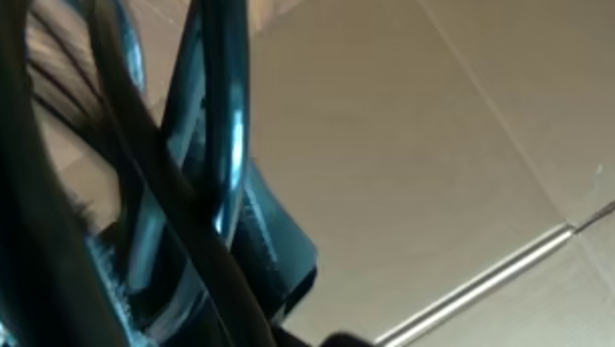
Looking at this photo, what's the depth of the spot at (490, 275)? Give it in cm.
84.5 centimetres

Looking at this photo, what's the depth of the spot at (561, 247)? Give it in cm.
83.7 centimetres

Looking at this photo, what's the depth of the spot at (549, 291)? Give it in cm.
83.9 centimetres

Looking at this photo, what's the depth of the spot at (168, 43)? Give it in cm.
69.7 centimetres

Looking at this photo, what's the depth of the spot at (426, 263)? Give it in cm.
85.1 centimetres

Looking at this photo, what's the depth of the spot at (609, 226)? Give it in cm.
83.1 centimetres

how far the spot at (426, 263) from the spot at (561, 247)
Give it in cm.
17.4 centimetres

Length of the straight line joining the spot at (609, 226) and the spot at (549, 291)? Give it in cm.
11.2 centimetres

